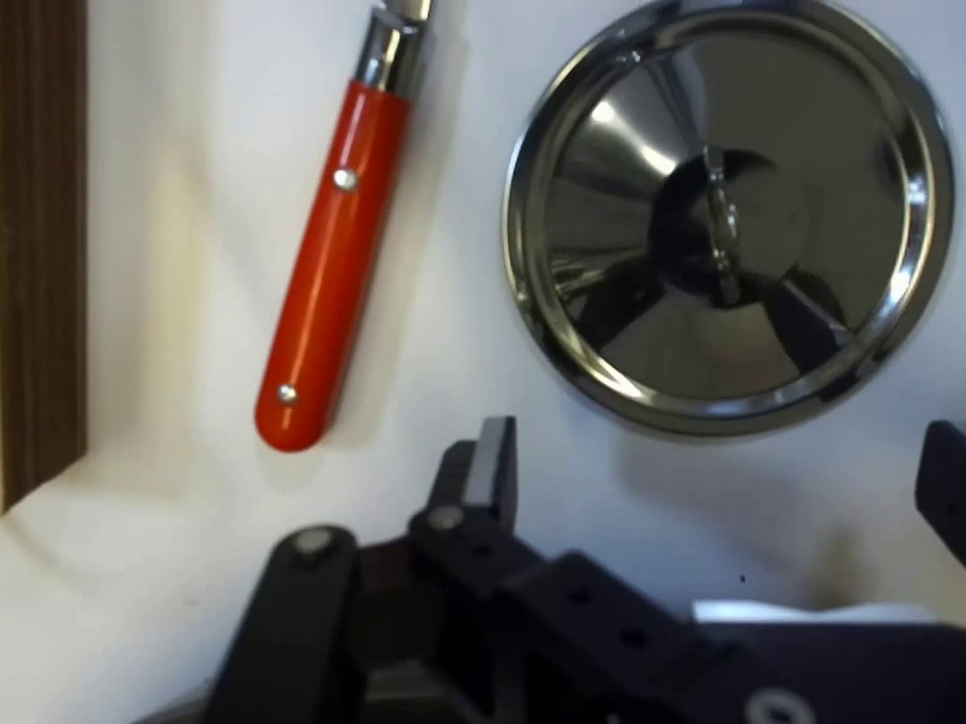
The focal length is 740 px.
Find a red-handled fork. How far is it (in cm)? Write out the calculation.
Position in the image: (334, 270)
Opposite edges: (310, 213), (383, 233)
Apparent size = sqrt((383 - 310)^2 + (233 - 213)^2) = 76 px
Actual size: about 1.6 cm
Depth = focal length * actual size / apparent size = 740 * 1.6 / 76 = 15.6 cm
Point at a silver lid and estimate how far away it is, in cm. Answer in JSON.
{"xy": [727, 212], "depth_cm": 16.6}
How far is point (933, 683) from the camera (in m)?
0.09
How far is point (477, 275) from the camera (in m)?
0.17
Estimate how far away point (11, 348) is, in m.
0.16
